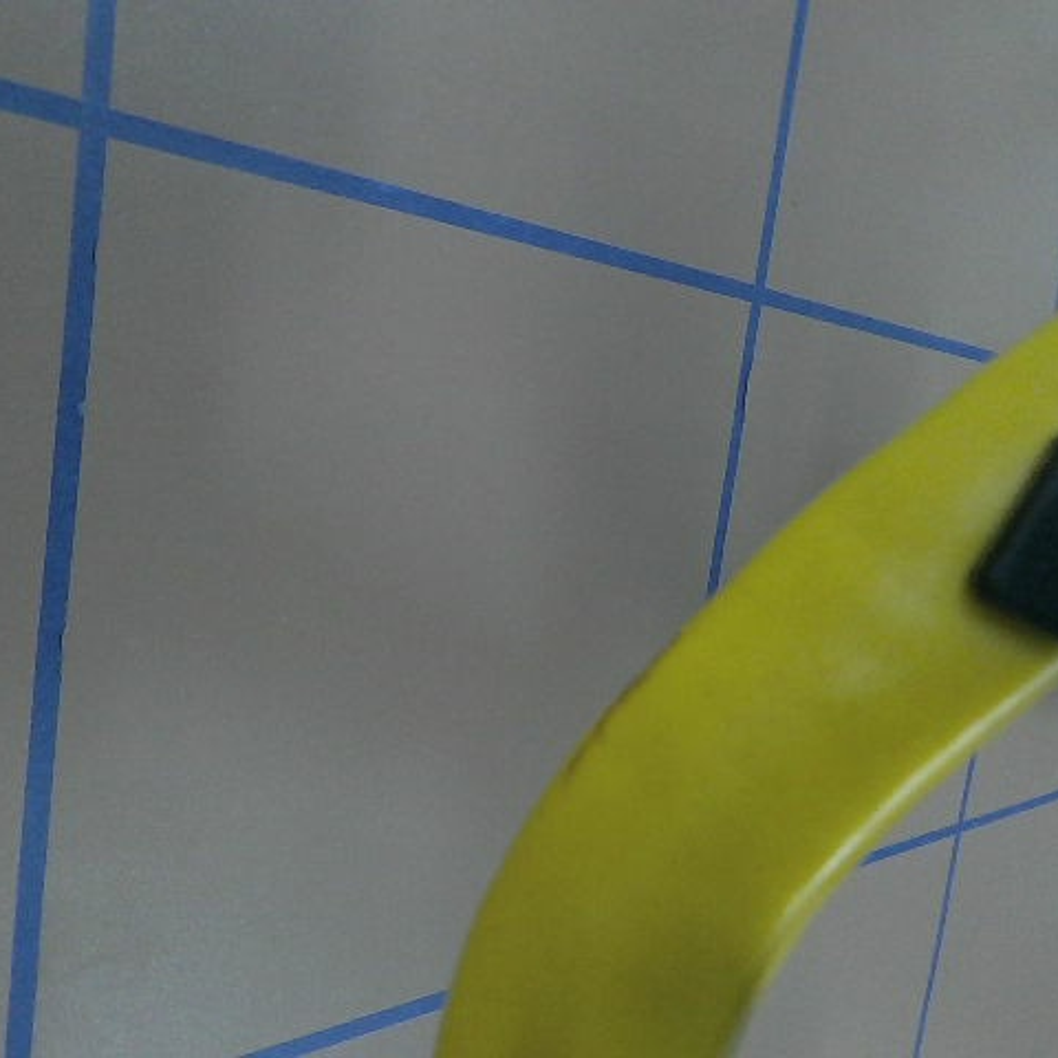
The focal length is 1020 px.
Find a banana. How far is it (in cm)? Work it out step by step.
Location: (847, 671)
Endpoints: (712, 600), (924, 793)
Size in the image = sqrt((924 - 712)**2 + (793 - 600)**2) = 287 px
Actual size ~ 2.9 cm
Depth = focal length * actual size / size in the image = 1020 * 2.9 / 287 = 10.3 cm
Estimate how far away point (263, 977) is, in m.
0.47
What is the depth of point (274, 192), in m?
0.41
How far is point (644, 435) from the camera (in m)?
0.57
